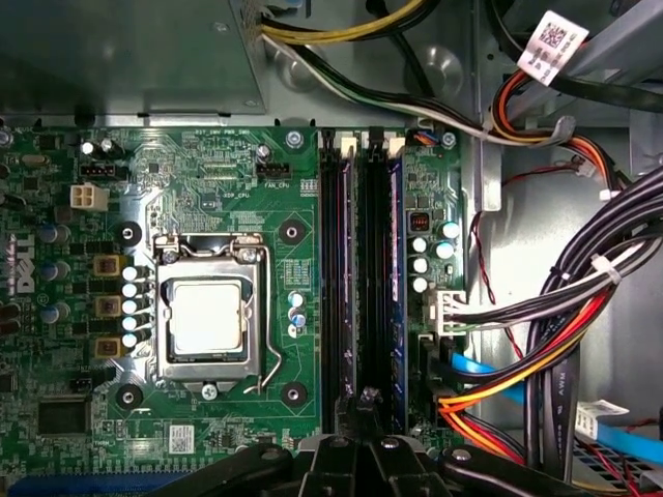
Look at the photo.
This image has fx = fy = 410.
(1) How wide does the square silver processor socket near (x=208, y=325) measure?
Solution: About 0.032 m.
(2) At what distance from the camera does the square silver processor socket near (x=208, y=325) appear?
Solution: I'd say 0.184 m.
